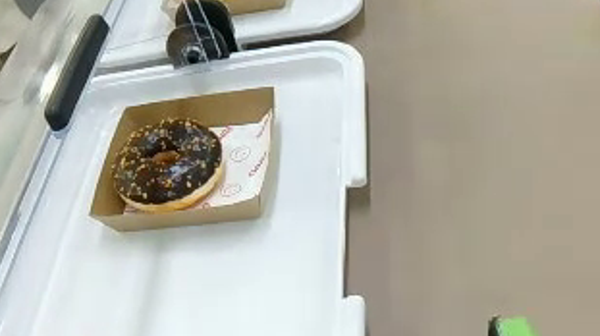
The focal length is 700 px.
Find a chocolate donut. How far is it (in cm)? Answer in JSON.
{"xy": [170, 165], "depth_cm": 56.1}
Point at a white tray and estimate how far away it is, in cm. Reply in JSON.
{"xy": [226, 335], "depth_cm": 46.2}
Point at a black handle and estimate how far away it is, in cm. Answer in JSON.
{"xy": [85, 51], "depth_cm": 40.0}
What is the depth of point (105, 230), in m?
0.56
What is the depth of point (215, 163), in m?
0.55
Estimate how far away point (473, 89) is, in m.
0.57
